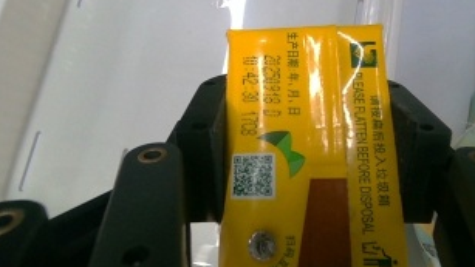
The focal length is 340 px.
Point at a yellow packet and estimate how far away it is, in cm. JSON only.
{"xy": [311, 236], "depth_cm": 8.1}
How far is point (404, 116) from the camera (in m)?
0.084
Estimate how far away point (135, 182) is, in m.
0.067
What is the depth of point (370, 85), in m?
0.092
